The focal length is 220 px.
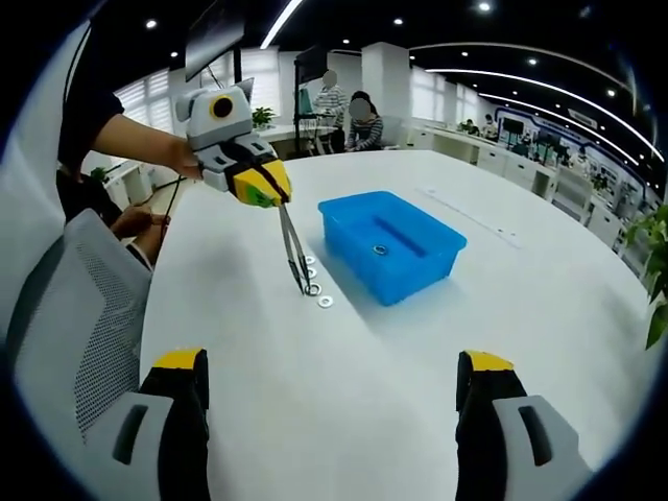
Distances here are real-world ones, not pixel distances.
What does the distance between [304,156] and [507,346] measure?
2.441m

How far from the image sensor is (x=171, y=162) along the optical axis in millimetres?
219

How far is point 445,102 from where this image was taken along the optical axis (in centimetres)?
414.6

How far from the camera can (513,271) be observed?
247mm

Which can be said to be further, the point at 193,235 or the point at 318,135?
the point at 318,135

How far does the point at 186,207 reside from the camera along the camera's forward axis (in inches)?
17.77

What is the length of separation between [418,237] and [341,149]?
2.316m

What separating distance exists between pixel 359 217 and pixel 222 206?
0.307m

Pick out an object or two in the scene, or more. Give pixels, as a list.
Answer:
- tweezers (293, 251)

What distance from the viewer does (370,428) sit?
4.71 inches

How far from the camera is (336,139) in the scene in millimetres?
2218

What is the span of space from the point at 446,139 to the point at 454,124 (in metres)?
3.128

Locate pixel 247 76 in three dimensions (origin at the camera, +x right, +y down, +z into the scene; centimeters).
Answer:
(-158.3, -320.9, 278.2)

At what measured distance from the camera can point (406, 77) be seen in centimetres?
304.6

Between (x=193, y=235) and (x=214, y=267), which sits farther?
(x=193, y=235)

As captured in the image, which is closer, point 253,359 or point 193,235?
point 253,359

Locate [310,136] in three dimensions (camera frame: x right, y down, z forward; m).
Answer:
(-0.250, -1.180, 1.974)

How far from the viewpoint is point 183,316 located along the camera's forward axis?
7.74 inches
